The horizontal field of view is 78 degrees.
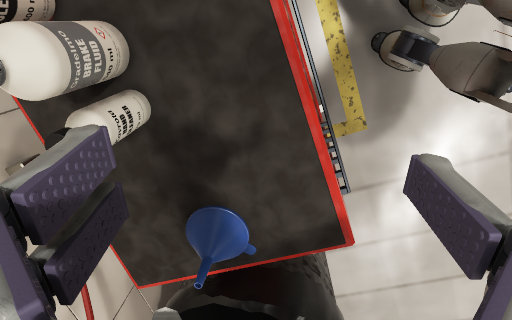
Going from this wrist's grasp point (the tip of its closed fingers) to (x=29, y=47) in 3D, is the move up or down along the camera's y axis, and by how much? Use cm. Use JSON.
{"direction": "up", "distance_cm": 11.2}

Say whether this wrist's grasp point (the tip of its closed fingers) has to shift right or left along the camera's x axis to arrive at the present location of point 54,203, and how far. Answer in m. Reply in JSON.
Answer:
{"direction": "left", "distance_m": 0.062}

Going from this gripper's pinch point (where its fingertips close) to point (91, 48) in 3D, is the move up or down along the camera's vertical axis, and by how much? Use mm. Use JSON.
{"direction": "up", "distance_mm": 135}

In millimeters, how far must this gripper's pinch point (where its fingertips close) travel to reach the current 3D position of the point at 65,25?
342

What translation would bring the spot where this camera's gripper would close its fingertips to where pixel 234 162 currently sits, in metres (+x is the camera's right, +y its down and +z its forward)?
(-0.037, -0.001, 0.373)

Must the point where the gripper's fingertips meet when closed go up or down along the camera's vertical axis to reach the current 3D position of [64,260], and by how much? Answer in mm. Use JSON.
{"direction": "down", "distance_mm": 26}

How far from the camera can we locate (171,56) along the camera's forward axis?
0.449 metres

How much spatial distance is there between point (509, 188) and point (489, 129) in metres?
0.297

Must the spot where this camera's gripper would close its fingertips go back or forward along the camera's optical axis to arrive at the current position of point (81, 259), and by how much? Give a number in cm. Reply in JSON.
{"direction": "back", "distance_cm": 2.7}

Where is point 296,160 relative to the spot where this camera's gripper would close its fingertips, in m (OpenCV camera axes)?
(0.061, -0.005, 0.359)

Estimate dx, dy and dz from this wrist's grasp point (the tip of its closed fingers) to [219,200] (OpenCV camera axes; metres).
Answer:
(-0.065, 0.064, 0.406)

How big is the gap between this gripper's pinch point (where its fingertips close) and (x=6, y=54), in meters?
0.294

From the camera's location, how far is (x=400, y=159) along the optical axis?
1334 millimetres

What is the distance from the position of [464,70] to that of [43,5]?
72.8cm

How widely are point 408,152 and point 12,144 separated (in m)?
1.340

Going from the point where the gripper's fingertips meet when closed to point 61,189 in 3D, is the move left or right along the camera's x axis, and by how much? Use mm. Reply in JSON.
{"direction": "left", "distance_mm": 62}

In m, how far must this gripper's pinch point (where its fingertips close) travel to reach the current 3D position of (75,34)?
0.331

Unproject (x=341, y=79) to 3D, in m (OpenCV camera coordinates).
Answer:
(0.334, -0.315, 1.230)

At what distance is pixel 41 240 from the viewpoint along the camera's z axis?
8.9 cm

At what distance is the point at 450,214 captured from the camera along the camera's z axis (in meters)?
0.101
